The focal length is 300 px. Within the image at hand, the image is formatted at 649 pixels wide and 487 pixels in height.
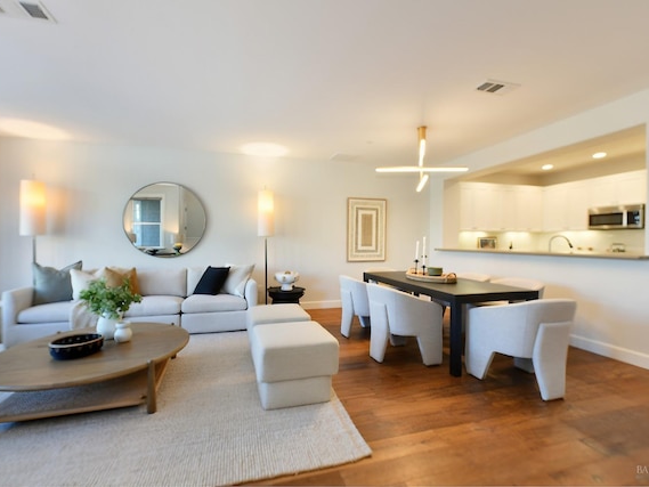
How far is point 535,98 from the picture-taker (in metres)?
3.02

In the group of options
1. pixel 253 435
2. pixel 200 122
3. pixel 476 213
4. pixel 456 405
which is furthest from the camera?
pixel 476 213

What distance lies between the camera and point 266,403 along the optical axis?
6.61 ft

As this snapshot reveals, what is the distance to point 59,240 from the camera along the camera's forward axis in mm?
4106

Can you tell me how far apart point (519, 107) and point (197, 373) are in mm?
4095

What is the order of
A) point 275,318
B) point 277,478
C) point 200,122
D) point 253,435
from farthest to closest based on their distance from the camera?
1. point 200,122
2. point 275,318
3. point 253,435
4. point 277,478

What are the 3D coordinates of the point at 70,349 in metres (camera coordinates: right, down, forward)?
(-1.80, 0.75, 2.03)

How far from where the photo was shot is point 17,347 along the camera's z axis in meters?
2.20

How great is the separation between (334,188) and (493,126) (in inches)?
99.7

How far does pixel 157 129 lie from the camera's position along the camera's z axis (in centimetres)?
374

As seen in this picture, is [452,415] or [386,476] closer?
[386,476]

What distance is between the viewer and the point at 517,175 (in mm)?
6128

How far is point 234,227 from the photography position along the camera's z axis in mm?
4827

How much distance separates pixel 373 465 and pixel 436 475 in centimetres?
31

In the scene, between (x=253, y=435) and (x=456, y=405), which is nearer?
(x=253, y=435)

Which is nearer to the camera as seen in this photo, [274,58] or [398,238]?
[274,58]

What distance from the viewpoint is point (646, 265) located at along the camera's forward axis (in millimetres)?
2966

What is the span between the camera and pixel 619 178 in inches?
191

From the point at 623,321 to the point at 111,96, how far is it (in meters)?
5.55

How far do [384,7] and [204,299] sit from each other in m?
3.41

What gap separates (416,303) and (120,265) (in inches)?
164

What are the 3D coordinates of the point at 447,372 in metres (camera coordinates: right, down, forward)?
(1.09, 1.15, 2.72)

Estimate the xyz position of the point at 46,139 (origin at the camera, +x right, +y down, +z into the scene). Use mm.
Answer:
(-3899, -1452, 4011)
